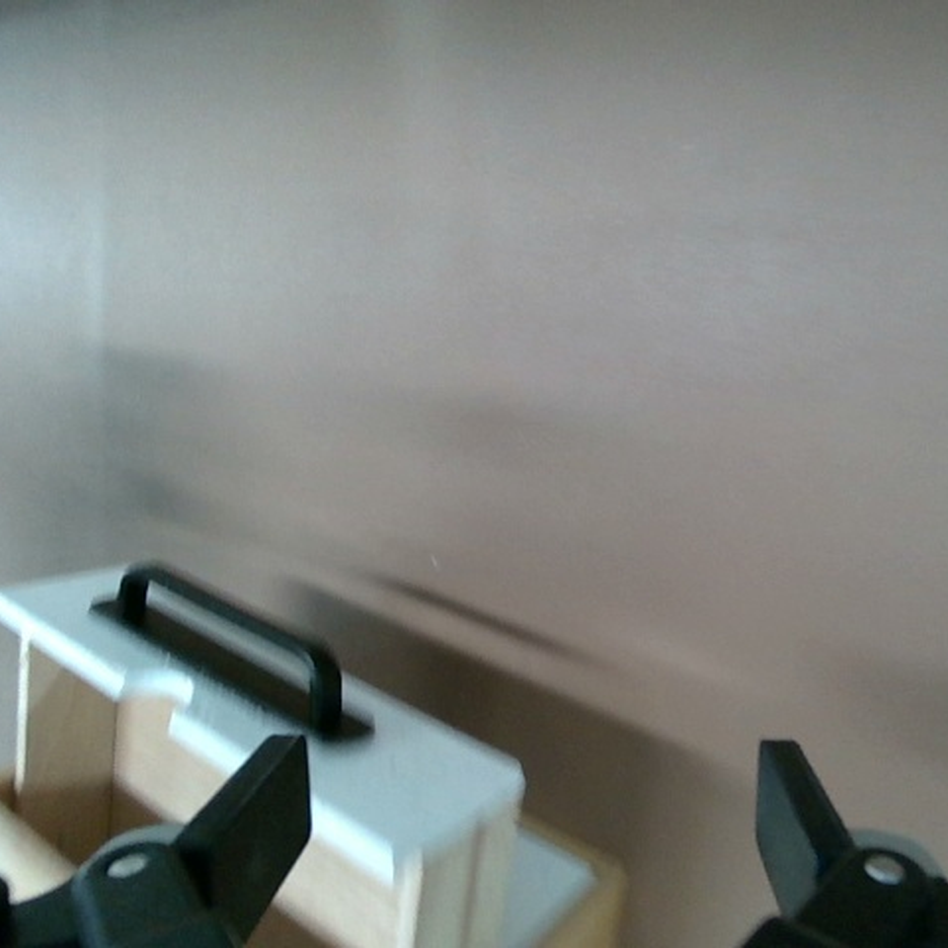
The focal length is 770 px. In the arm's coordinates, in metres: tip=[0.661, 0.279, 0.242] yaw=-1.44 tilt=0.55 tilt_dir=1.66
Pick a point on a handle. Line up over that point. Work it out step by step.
Handle: at (133, 593)
Where the gripper would land: (820, 561)
Error right in the image ~ -0.329 m
Error up in the image ~ -0.023 m
Image right, in the arm's axes = (cos(yaw), sin(yaw)) = (cos(-1.44), sin(-1.44)) = (0.130, -0.991)
Image up, in the arm's axes = (-sin(yaw), cos(yaw)) = (0.991, 0.130)
Move = error right * image right + error up * image up = -0.329 * (0.130, -0.991) + (-0.023) * (0.991, 0.130) = (-0.066, 0.323) m
Goal = tip + move = (0.661, 0.279) + (-0.066, 0.323) = (0.595, 0.602) m
Length of the move = sqrt((-0.066)**2 + 0.323**2) = 0.330 m
Lined up already (within 0.02 m)? 0.330 >= 0.02, so no
